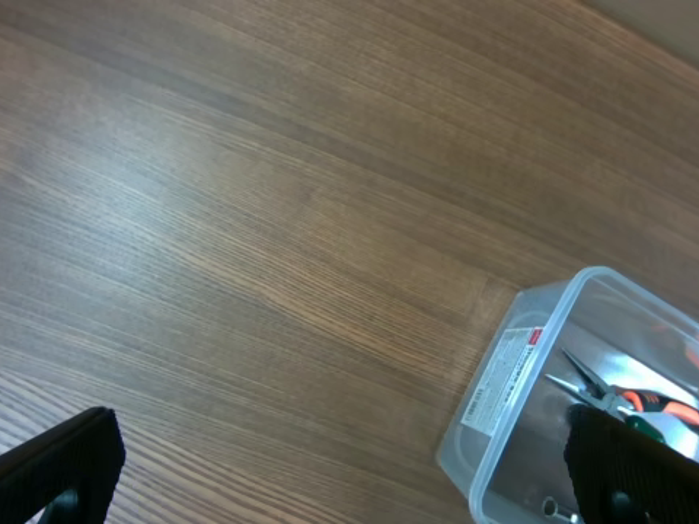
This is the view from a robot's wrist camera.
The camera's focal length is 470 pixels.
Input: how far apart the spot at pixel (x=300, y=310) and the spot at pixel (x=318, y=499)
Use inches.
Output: 5.7 in.
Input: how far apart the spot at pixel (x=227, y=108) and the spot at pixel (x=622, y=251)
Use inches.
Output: 14.4 in.
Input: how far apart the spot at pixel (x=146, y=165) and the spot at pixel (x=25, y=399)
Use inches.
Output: 7.5 in.
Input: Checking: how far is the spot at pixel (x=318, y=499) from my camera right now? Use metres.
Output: 0.357 m.
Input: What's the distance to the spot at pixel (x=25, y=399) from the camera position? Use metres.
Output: 0.334 m.
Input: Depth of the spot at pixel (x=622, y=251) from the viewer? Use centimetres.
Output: 42.3 cm.
